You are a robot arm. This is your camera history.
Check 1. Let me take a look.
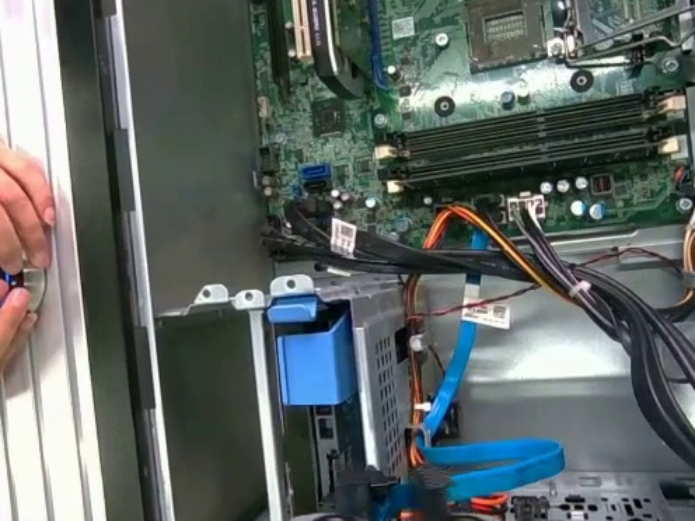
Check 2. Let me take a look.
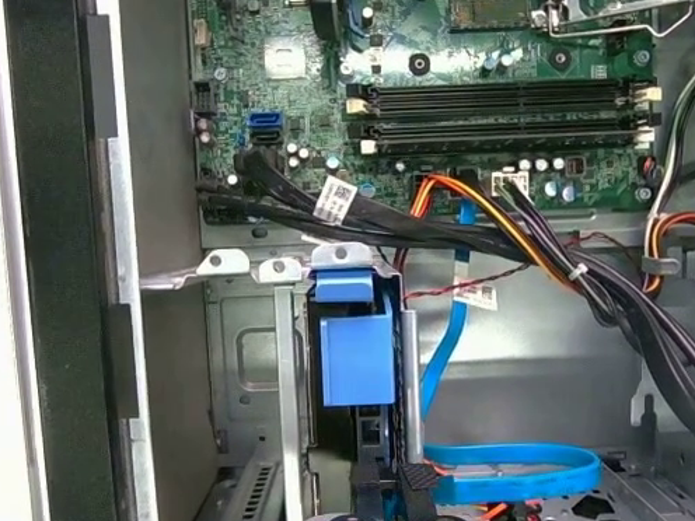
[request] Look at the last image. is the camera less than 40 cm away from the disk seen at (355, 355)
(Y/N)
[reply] Y.
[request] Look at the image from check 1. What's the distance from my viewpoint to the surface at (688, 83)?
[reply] 29.3 cm.
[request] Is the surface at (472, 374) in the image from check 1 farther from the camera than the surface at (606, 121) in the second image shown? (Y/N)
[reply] Y.
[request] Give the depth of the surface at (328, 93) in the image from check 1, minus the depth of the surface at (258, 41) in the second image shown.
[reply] 5.5 cm.
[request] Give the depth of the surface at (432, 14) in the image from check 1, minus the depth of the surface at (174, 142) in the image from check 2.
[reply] 7.0 cm.
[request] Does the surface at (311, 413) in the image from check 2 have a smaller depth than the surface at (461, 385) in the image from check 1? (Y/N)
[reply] Y.
